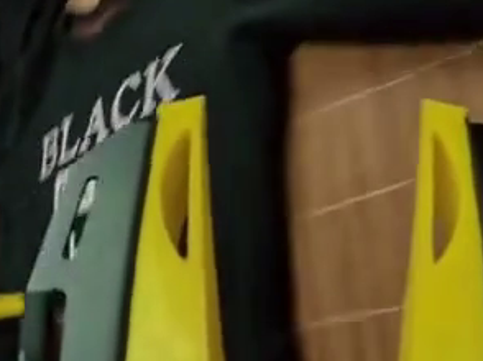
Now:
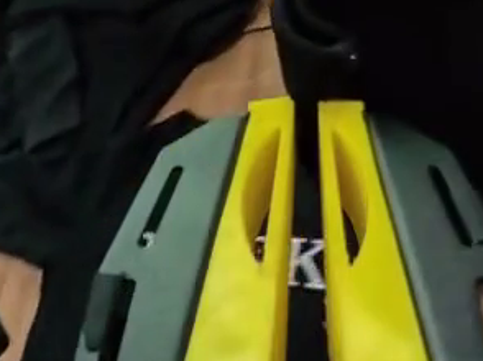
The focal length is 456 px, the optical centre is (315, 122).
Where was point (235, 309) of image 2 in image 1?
moved
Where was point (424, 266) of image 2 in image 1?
moved
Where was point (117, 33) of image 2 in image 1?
out of view
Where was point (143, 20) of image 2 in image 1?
out of view
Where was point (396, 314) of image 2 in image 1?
moved
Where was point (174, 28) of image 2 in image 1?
out of view
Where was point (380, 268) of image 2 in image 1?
moved
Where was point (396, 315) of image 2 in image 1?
moved
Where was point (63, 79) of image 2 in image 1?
out of view
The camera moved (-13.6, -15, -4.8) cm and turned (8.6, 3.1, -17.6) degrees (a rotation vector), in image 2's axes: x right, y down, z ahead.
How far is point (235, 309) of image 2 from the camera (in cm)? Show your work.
In image 1: it moved, so can't triangulate
Depth ≈ 6.8 cm
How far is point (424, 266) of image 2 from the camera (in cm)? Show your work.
In image 1: it moved, so can't triangulate
Depth ≈ 7.5 cm
